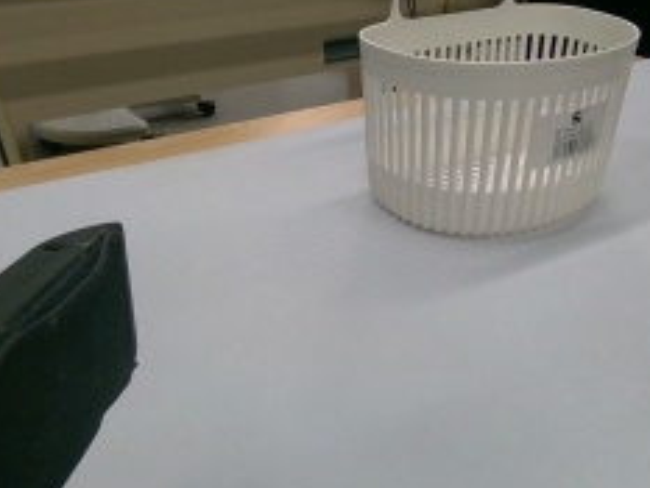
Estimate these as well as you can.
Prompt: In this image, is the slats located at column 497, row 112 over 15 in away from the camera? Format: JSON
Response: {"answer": false}

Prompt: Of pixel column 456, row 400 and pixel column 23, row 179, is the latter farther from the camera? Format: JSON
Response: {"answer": true}

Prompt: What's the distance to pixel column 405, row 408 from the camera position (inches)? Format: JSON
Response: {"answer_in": 9.3}

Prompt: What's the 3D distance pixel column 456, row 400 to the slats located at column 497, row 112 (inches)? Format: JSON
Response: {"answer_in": 5.5}

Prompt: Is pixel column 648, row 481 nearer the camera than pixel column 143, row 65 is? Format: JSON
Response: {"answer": true}

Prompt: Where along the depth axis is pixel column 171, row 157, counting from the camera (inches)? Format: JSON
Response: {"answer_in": 17.7}

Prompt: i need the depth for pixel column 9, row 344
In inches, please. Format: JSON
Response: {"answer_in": 2.5}

